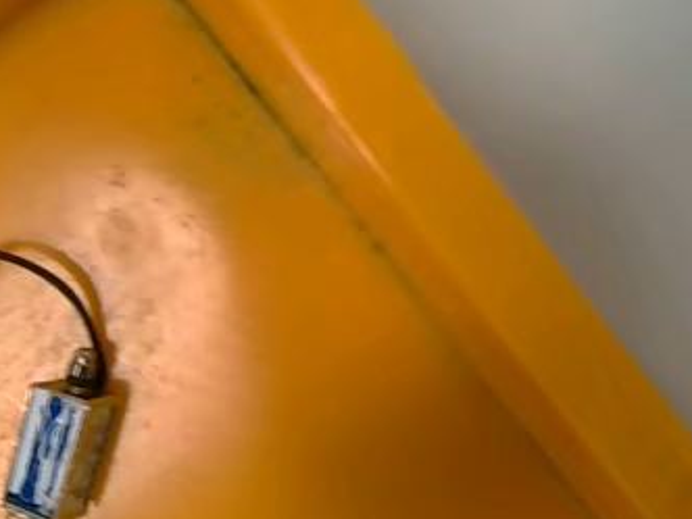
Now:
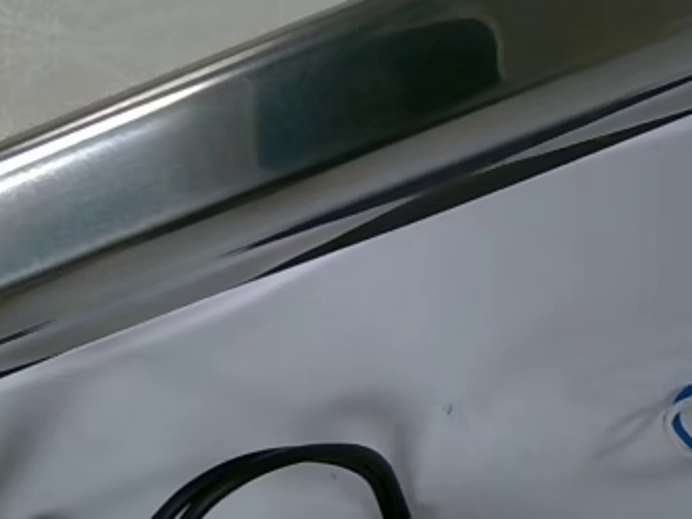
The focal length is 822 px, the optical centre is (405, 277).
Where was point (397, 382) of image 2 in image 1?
out of view
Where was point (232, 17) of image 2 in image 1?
out of view
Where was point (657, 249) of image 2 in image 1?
out of view
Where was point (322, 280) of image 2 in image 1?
out of view
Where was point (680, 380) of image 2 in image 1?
out of view
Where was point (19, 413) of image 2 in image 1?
out of view
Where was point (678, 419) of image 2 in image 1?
out of view
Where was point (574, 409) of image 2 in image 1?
out of view
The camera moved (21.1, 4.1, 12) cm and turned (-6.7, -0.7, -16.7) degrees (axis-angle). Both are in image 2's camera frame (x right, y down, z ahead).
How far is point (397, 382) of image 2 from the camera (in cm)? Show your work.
In image 1: out of view, so can't triangulate
Depth by eye: about 10.5 cm
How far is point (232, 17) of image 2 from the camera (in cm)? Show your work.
In image 1: out of view, so can't triangulate
Depth by eye: about 9.8 cm
